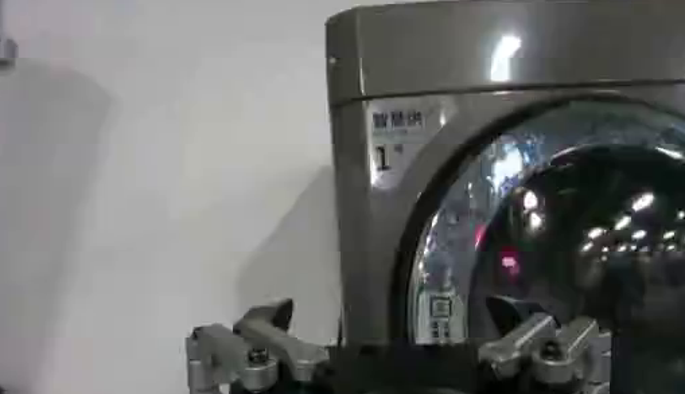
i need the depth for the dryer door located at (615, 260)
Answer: That's 0.62m.
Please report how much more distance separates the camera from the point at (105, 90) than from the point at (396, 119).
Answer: 0.77m.
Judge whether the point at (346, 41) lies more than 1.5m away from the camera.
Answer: No.
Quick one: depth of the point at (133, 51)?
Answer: It's 1.40m away.
